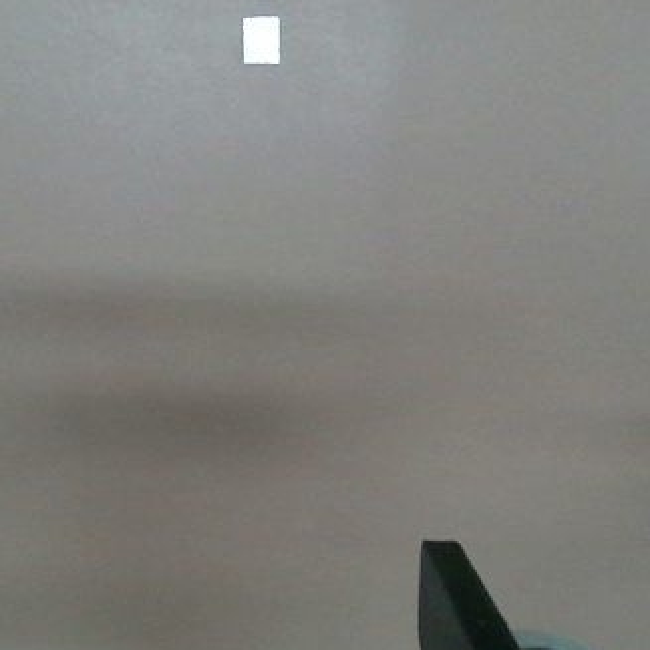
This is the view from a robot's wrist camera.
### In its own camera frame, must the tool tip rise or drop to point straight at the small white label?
Up.

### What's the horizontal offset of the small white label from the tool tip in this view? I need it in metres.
0.022 m right.

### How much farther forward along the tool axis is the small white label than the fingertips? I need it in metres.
About 0.371 m.

